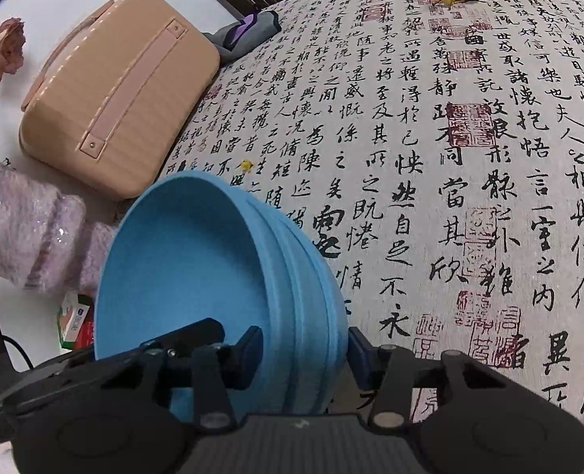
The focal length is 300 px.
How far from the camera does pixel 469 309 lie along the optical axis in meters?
0.15

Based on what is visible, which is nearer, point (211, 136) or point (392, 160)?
point (392, 160)

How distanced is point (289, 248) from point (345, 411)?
5.15 inches

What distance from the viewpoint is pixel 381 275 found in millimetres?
195

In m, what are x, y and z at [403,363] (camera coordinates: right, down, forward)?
(0.035, 0.039, 0.082)

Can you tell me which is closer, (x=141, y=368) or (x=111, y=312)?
(x=141, y=368)

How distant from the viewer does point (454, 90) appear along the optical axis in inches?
8.59

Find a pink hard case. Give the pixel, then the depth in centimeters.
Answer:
[115, 92], 33.0 centimeters

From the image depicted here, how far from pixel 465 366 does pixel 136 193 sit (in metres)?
0.45

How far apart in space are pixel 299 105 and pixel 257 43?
0.854 ft

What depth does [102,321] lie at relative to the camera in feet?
0.50

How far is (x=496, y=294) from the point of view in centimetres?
14.9

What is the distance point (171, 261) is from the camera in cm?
18.2

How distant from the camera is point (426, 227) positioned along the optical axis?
190mm

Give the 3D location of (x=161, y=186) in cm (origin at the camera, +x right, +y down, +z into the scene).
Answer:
(-7.1, -2.9, 15.0)

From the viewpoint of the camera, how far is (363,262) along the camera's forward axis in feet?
0.67

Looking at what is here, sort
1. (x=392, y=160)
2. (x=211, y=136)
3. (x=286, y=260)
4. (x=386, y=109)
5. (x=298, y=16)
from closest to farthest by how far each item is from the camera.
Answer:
(x=286, y=260) → (x=392, y=160) → (x=386, y=109) → (x=211, y=136) → (x=298, y=16)

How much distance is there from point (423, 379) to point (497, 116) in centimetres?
22.4
